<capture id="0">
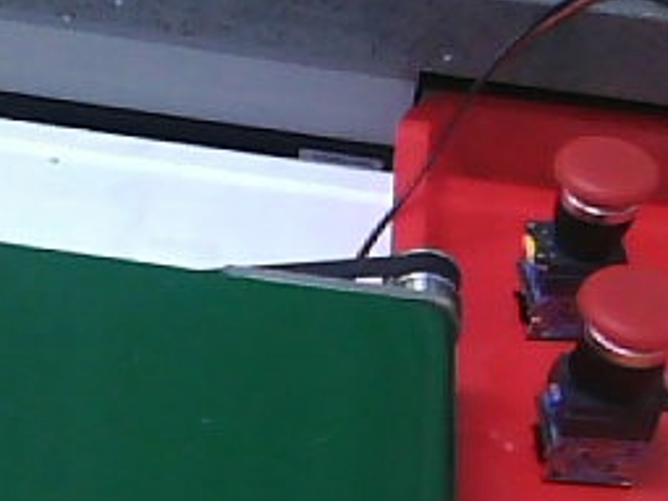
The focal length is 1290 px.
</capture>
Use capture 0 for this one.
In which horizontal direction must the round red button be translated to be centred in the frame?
left
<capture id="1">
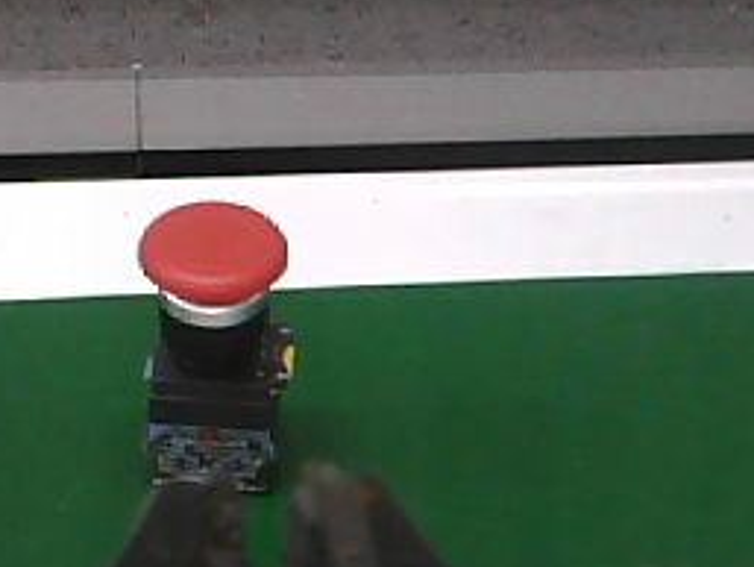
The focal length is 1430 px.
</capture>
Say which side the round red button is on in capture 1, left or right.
left
